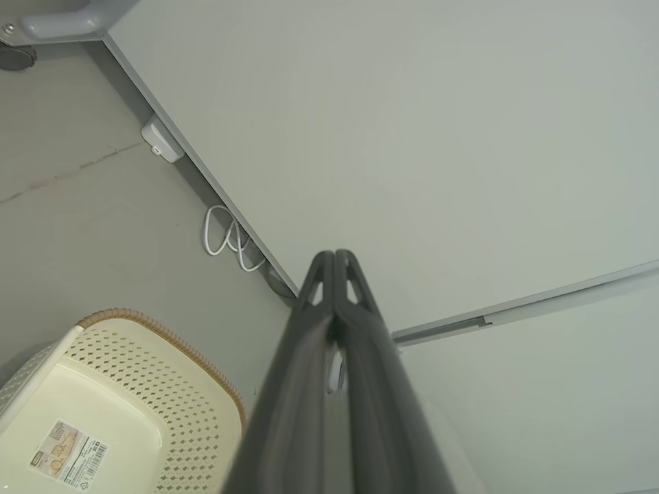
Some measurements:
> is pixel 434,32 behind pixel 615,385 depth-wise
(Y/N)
N
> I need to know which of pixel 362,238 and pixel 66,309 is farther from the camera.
I'd go with pixel 362,238.
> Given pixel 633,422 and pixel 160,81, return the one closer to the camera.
Pixel 160,81 is in front.
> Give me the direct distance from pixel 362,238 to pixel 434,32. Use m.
Close to 0.433 m.
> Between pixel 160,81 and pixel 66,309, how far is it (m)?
About 0.451 m, straight-line.
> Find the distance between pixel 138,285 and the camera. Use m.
Somewhere near 0.596 m.
